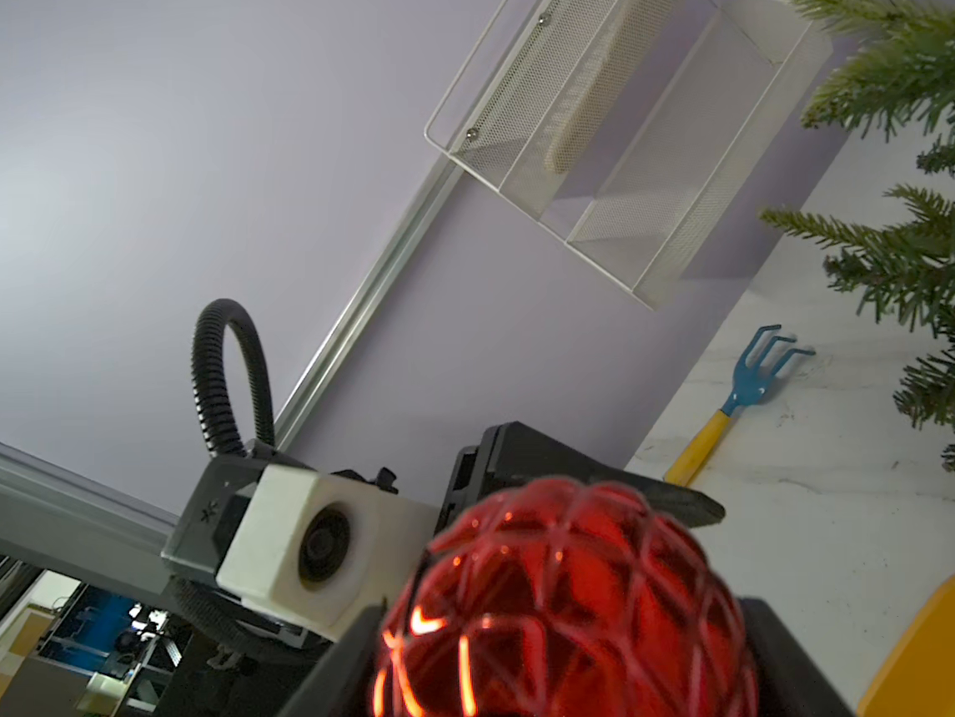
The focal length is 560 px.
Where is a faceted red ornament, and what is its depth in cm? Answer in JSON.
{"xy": [565, 670], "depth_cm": 6.5}
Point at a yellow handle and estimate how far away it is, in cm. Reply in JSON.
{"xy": [698, 451], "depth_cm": 63.2}
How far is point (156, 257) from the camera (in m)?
0.601
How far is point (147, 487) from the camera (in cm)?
65.7
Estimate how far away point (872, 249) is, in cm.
23.3
